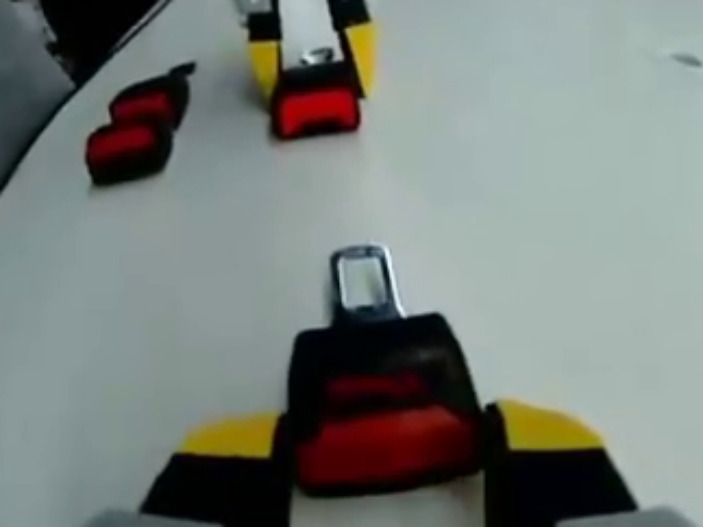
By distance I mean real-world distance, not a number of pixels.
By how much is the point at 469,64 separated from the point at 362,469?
0.324 meters

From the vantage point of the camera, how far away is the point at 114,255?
20.3cm

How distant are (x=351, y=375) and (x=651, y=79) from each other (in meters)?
0.358

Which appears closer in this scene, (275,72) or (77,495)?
(77,495)

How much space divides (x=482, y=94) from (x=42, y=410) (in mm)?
310

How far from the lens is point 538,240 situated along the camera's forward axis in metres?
0.184

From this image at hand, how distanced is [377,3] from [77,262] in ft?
1.598

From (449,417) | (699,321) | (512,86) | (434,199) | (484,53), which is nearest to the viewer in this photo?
(449,417)

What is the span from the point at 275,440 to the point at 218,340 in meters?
0.073

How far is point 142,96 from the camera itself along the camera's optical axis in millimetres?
276

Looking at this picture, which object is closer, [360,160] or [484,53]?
[360,160]

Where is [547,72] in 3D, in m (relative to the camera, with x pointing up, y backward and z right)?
(0.147, -0.315, 0.154)

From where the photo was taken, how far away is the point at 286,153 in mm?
255

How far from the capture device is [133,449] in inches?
5.19

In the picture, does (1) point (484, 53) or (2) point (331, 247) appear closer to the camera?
(2) point (331, 247)

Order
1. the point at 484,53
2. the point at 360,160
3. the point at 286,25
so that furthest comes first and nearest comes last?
the point at 286,25 → the point at 484,53 → the point at 360,160

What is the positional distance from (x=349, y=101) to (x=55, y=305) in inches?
7.40

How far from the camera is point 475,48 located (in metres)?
0.361

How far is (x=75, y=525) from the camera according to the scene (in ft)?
0.360

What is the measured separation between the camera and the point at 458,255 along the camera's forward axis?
18.3 centimetres

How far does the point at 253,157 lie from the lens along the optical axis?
25.5 centimetres

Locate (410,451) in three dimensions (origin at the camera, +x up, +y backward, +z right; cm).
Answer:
(-4.6, -10.4, 1.4)

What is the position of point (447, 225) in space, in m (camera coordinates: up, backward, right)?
(0.016, -0.197, 0.042)
